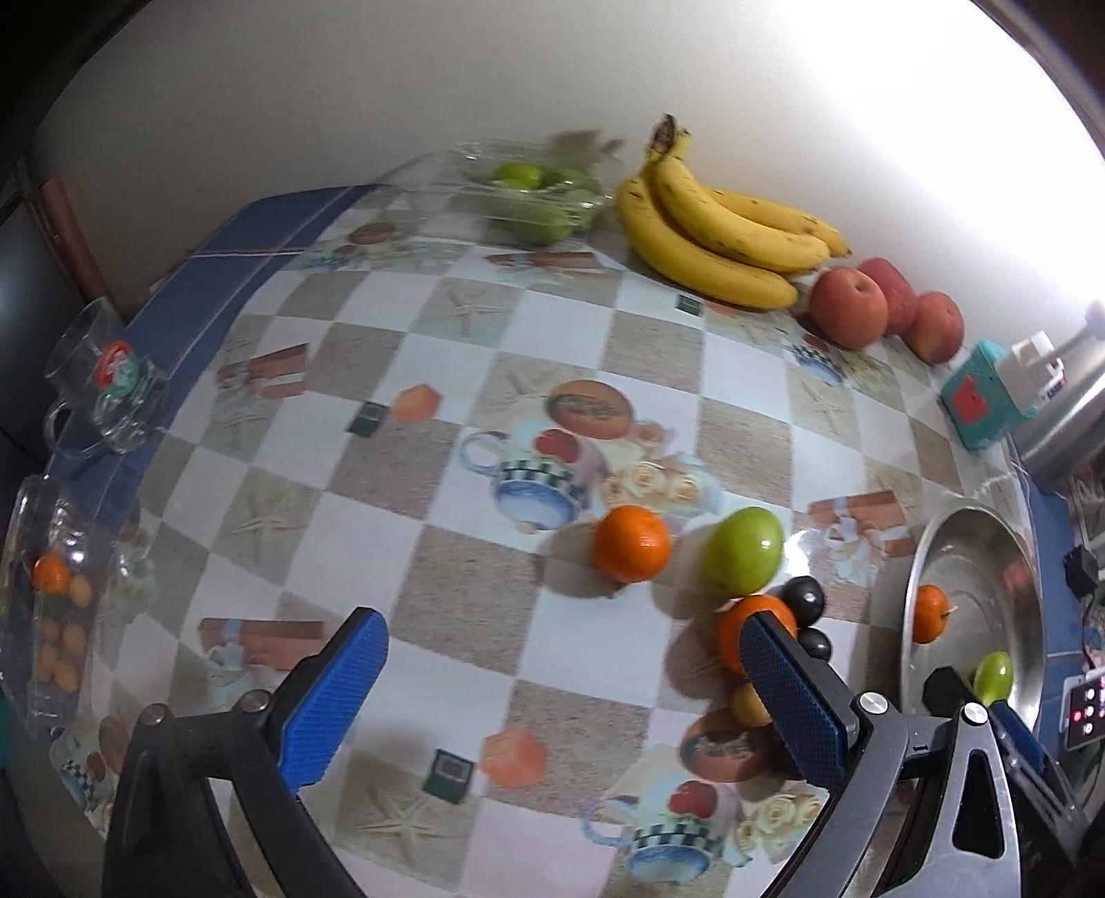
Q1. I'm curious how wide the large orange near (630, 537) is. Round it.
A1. About 4 cm.

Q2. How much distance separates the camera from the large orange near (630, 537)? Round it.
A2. About 18 cm.

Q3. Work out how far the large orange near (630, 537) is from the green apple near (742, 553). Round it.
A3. About 5 cm.

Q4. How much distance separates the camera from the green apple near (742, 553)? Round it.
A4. About 18 cm.

